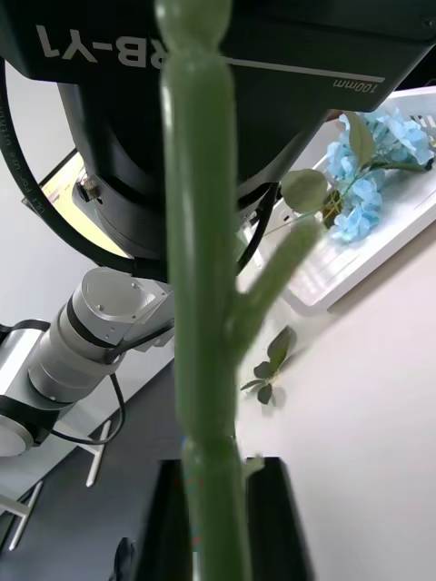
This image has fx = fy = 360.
Query: Given pixel (157, 380) and pixel (58, 258), return the one closer to the camera.
Result: Pixel (58, 258)
Query: Given pixel (76, 264) and pixel (272, 349), return the one closer to the camera.
Result: Pixel (272, 349)
Query: Given pixel (344, 341) and pixel (272, 177), return the one closer to the camera.
Result: Pixel (272, 177)
Query: Guess how far pixel (140, 175) is from the lens. Measure in cm.
Result: 11.6 cm
Query: Measure the straight-line distance from pixel (344, 341) to pixel (157, 380). Measure in cm.
Result: 256.1 cm
